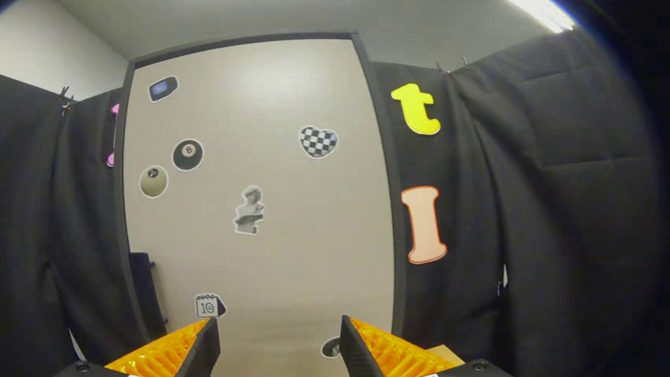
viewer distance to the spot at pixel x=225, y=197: 28.9 centimetres.
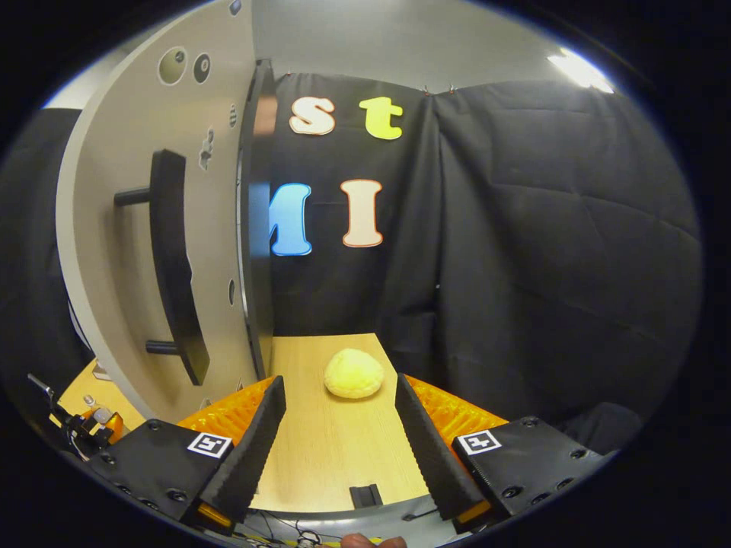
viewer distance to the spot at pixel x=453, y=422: 8.5 centimetres.
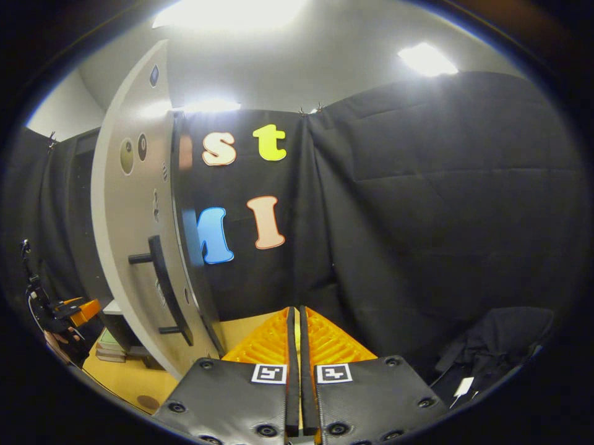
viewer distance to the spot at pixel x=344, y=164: 95.4 centimetres.
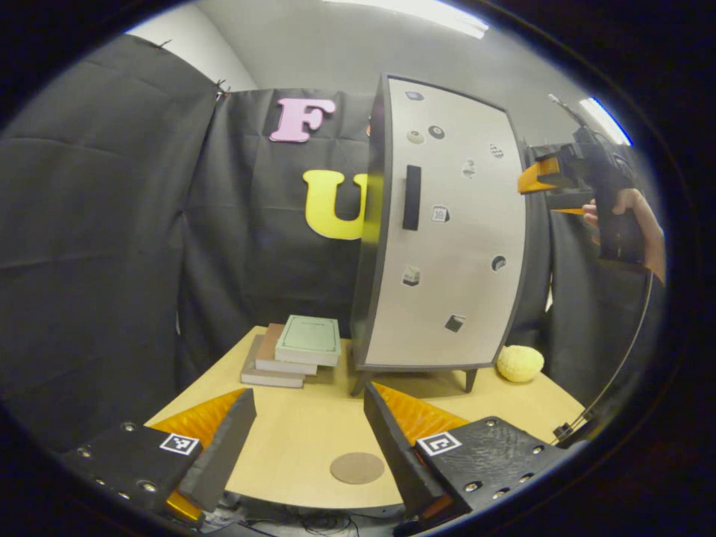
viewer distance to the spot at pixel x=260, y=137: 86.2 centimetres.
